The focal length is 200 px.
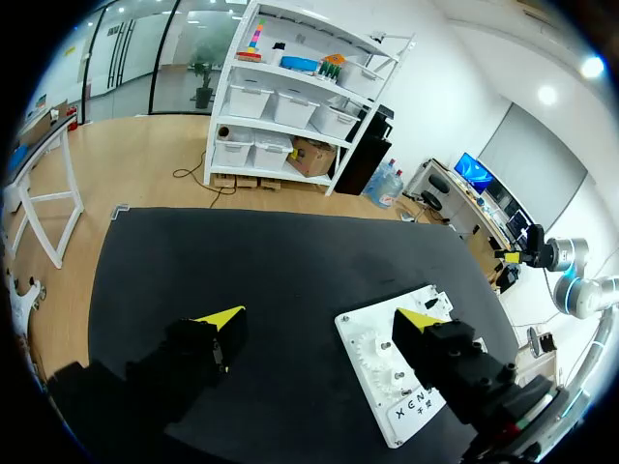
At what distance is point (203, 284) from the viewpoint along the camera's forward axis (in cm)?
23.4

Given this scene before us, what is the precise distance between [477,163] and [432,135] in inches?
37.30

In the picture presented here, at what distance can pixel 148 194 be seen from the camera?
1.018m

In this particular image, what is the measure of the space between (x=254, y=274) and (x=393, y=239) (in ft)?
1.233

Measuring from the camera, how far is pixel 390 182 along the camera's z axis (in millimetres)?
2027

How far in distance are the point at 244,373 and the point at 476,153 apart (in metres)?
3.912

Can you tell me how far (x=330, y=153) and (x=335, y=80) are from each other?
2.108 ft

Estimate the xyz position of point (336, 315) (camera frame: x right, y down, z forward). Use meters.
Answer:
(0.026, 0.121, 0.294)

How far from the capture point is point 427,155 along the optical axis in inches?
93.69

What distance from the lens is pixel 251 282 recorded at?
27.2 cm

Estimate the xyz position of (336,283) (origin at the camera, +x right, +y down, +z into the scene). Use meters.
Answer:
(0.029, 0.080, 0.338)

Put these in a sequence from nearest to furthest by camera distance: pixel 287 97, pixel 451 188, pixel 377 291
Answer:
pixel 377 291 < pixel 287 97 < pixel 451 188

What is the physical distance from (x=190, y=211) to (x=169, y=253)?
0.311 ft

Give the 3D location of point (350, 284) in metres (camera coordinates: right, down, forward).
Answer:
(0.056, 0.085, 0.349)

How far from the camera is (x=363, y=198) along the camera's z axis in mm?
2196

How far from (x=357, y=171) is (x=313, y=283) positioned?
5.736ft

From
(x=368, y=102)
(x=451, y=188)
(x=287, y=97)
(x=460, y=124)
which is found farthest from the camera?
(x=451, y=188)

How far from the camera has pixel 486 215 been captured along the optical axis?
6.413 ft

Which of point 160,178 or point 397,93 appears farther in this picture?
point 397,93

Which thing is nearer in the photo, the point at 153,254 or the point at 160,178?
the point at 153,254

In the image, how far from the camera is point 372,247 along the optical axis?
0.453m

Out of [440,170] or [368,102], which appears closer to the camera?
[368,102]

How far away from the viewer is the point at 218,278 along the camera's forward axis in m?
0.250
